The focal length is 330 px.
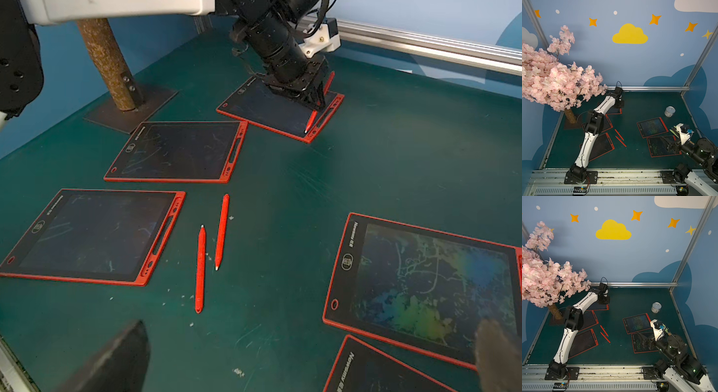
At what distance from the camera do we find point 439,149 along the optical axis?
514mm

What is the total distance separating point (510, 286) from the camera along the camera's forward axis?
1.207ft

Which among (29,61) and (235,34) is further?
(235,34)

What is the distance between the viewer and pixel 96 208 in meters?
0.571

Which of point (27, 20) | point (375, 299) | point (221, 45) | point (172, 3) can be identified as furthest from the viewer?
point (221, 45)

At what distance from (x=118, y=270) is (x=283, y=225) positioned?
0.229m

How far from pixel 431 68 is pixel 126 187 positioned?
0.615m

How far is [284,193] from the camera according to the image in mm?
519

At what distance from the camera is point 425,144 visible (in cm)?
52.6

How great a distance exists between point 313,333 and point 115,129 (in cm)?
54.4

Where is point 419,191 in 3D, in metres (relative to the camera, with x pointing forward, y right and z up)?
(0.474, 0.240, 0.007)

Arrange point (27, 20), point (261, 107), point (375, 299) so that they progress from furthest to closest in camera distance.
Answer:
point (261, 107), point (375, 299), point (27, 20)

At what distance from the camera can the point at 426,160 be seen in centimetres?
50.6

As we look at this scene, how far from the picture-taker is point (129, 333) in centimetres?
10.0

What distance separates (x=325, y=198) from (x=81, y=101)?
59.6 centimetres

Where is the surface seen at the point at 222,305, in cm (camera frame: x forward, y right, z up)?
(43.0, -4.2, -12.0)

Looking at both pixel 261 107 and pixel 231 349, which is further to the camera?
pixel 261 107

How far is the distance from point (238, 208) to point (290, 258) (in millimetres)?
117

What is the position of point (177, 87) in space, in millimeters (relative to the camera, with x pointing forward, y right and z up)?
(777, -189, 239)

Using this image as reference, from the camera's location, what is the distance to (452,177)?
1.558 feet

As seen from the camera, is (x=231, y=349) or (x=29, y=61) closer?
(x=29, y=61)

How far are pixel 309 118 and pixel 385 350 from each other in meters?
0.394

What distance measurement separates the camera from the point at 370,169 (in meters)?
0.516
